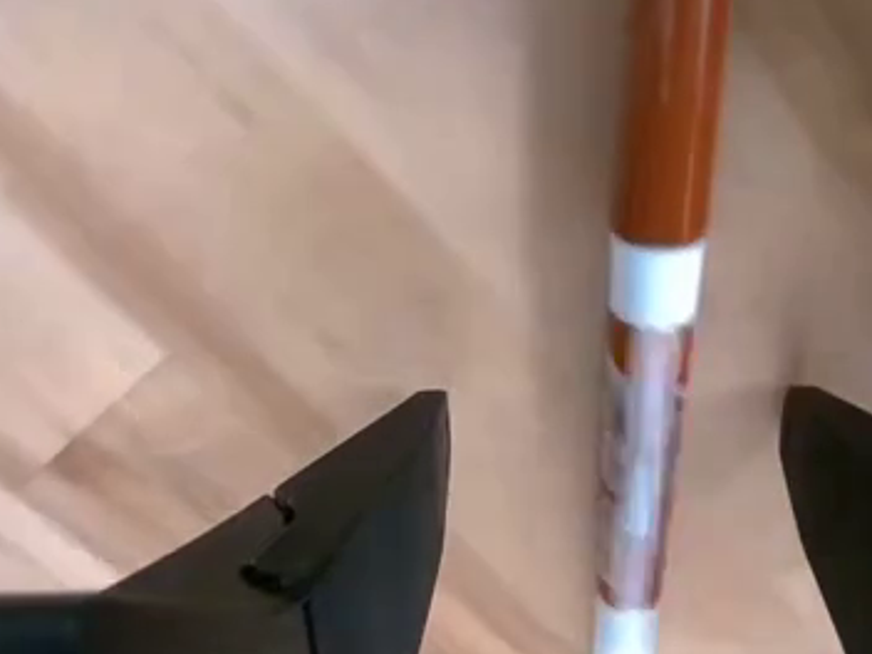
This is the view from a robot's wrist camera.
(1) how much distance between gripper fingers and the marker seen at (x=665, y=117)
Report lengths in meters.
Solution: 0.042 meters
